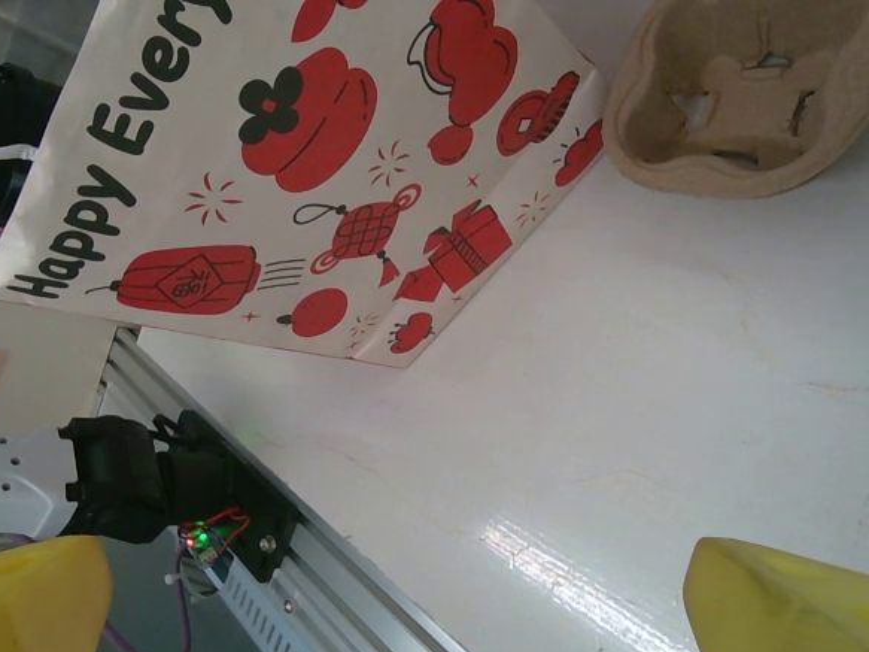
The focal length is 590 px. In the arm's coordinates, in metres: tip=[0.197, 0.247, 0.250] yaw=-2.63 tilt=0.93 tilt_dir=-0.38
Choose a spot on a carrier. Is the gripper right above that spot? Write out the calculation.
Carrier: at (735, 97)
Spot straight below the gripper: (727, 511)
Gap right in the image ~ 0.027 m
Gap up in the image ~ 0.198 m
Image right, in the arm's axes = (cos(yaw), sin(yaw)) = (cos(-2.63), sin(-2.63)) = (-0.872, -0.490)
Image up, in the arm's axes = (-sin(yaw), cos(yaw)) = (0.490, -0.872)
Move = gap right * image right + gap up * image up = 0.027 * (-0.872, -0.490) + 0.198 * (0.490, -0.872) = (0.073, -0.186) m
New position = tip + move = (0.197, 0.247) + (0.073, -0.186) = (0.270, 0.061) m
Length of the move = sqrt(0.073**2 + (-0.186)**2) = 0.200 m
Lined up (within 0.02 m)? 0.200 >= 0.02, so no
